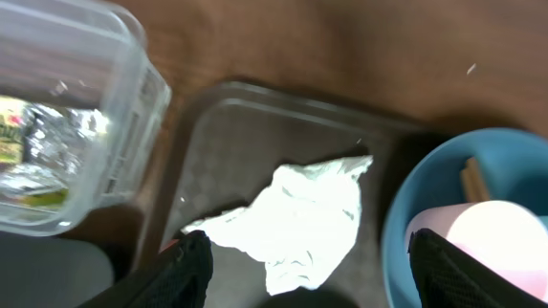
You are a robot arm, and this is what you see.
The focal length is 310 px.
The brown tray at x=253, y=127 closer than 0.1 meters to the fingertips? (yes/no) No
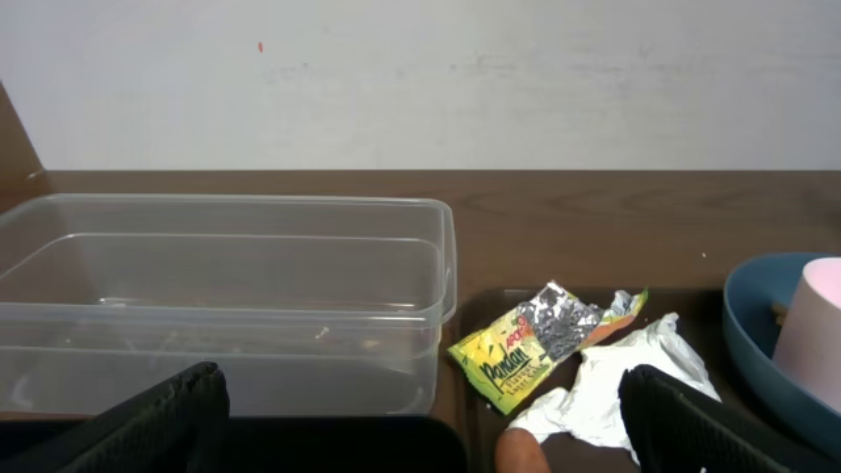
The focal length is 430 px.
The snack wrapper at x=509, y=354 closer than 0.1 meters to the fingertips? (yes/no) No
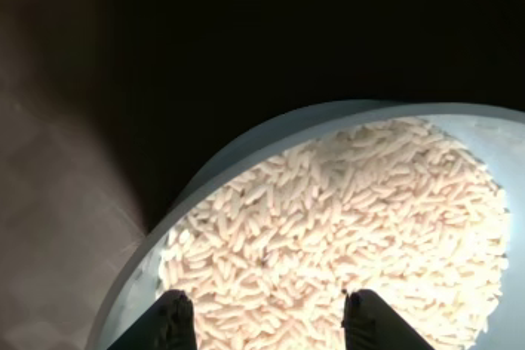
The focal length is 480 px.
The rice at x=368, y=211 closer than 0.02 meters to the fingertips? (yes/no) No
